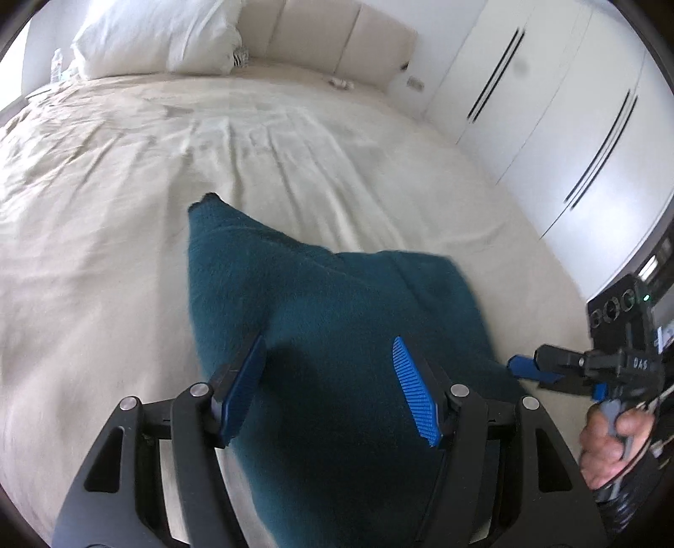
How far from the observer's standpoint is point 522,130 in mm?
1345

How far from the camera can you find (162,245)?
0.23m

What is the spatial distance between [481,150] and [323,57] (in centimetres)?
143.0

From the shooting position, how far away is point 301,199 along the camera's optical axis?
1.180 feet

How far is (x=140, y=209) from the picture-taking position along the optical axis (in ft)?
0.80

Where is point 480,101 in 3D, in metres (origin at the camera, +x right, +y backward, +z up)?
(1.279, -1.565, 1.440)

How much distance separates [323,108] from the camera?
2.454 ft

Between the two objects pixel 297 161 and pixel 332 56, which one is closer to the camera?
pixel 297 161

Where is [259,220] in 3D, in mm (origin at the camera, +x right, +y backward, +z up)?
(-83, -300, 62)

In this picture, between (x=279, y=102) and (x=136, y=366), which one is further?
(x=279, y=102)

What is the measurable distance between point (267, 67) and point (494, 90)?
1.77m

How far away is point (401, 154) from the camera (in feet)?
2.25

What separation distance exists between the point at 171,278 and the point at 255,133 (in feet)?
1.28

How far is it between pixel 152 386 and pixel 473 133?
244.2cm

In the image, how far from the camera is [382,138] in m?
0.73

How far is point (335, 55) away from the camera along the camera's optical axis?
1309 mm

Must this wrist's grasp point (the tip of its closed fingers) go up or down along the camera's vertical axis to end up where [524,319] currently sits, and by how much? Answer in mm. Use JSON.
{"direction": "down", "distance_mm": 52}

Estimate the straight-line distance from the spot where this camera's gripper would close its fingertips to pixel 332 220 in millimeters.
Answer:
246

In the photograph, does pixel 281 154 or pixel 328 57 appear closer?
pixel 281 154

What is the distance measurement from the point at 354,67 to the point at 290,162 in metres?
1.64

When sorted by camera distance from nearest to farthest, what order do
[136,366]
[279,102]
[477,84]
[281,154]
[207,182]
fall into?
[136,366]
[207,182]
[281,154]
[279,102]
[477,84]

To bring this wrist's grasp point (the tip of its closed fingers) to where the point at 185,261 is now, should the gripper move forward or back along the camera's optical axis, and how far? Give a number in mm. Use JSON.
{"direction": "forward", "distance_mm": 90}

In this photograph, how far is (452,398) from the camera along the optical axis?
0.07 m

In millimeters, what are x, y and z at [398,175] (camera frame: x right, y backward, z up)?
(161, -561, 224)

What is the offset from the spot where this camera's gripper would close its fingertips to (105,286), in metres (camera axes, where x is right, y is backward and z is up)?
(-0.203, -0.042, 0.022)

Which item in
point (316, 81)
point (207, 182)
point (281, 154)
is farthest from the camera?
point (316, 81)

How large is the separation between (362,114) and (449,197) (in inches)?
20.99
